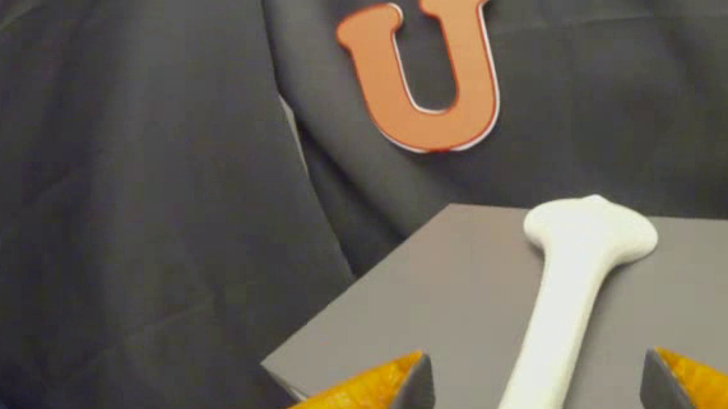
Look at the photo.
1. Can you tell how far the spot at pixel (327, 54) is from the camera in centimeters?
66.1 cm
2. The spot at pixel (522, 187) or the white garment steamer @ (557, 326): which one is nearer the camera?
The white garment steamer @ (557, 326)
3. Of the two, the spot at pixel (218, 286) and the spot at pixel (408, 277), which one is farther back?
The spot at pixel (218, 286)
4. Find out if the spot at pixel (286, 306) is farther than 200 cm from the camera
No
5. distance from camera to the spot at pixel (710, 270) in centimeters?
20.4 cm
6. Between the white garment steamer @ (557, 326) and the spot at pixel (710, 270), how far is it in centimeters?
13.4 cm
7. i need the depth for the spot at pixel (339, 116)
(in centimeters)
69.2 cm
